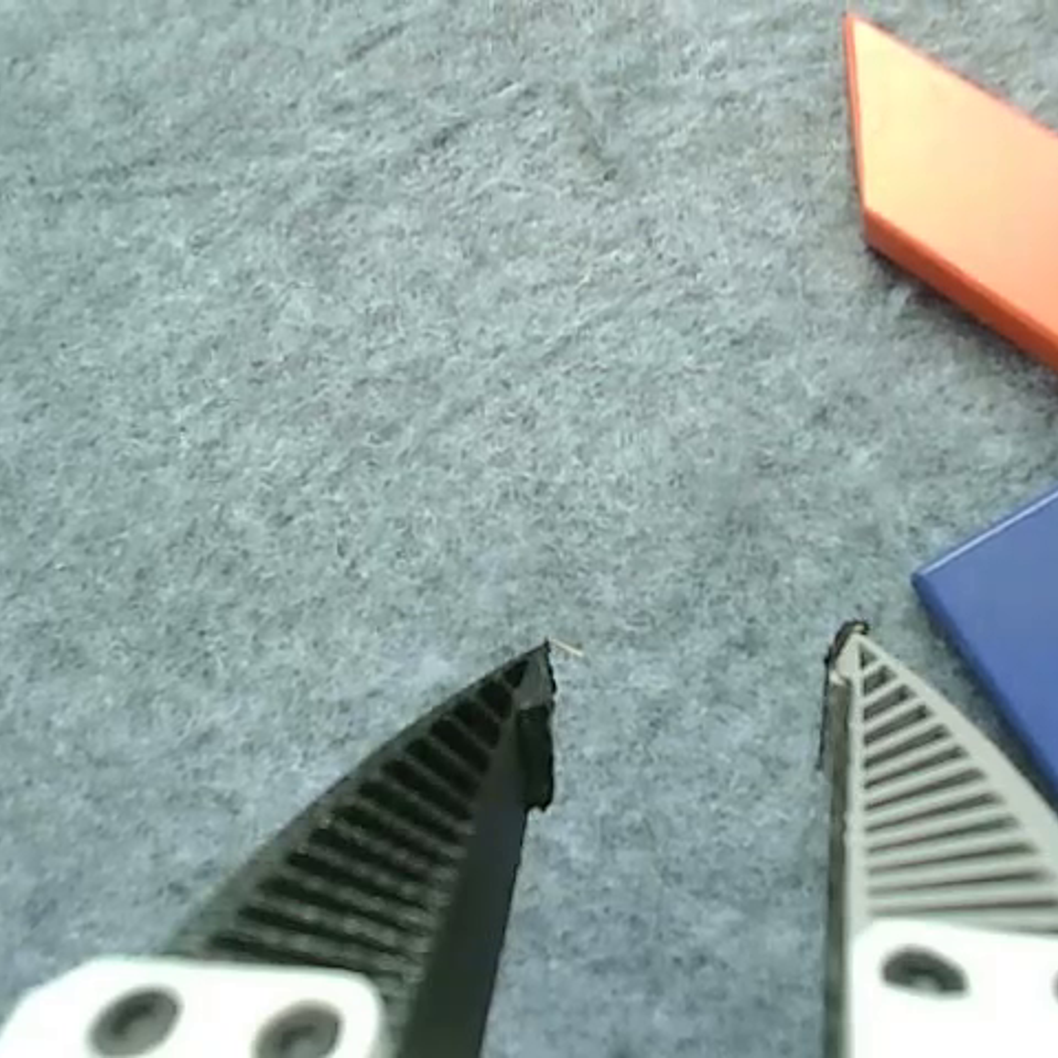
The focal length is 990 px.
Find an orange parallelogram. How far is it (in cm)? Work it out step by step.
Location: (1001, 214)
Opposite edges: (944, 294), (1053, 133)
Apparent size = √((1053 - 944)² + (294 - 133)²) = 194 px
True size ≈ 2.6 cm
Distance = focal length × true size / apparent size = 990 × 2.6 / 194 = 13.3 cm
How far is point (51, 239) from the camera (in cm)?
19.5
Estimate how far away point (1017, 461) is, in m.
0.14
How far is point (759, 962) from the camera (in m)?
0.14
